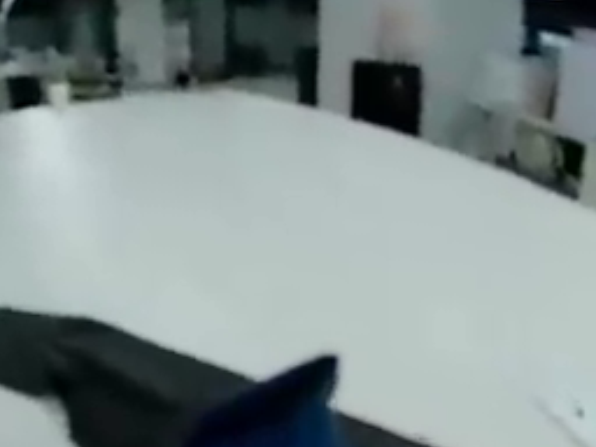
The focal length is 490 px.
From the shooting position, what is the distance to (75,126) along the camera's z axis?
1.120m

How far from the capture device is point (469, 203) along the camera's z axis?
0.778m

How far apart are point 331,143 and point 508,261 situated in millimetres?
590

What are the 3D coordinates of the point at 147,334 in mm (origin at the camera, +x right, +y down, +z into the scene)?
(-116, 88, 364)

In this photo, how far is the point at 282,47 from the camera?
517.1 centimetres

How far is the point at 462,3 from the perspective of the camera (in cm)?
258.9

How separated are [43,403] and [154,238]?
27.8 cm

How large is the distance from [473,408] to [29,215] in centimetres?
55.7

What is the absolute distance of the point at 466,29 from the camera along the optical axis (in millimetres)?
2659

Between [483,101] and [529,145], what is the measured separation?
60.6 centimetres

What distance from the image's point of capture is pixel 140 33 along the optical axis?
5.279m

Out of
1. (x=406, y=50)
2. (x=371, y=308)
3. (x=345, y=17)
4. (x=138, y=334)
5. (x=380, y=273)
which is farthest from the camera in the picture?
(x=345, y=17)

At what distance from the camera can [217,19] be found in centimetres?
552.3

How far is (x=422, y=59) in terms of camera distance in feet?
8.474

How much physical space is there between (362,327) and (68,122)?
1088 mm

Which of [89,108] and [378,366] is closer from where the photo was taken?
[378,366]

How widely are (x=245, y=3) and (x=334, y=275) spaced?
554.5cm

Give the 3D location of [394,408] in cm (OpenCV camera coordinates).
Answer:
(7.3, 12.3, 31.9)

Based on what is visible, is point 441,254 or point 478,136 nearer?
point 441,254

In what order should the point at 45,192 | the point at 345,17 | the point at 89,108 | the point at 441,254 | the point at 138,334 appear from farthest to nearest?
the point at 345,17
the point at 89,108
the point at 45,192
the point at 441,254
the point at 138,334

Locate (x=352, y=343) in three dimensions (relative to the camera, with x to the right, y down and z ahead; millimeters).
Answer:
(47, 95, 388)

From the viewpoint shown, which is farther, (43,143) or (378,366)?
(43,143)

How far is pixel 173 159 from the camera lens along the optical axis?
0.855 m
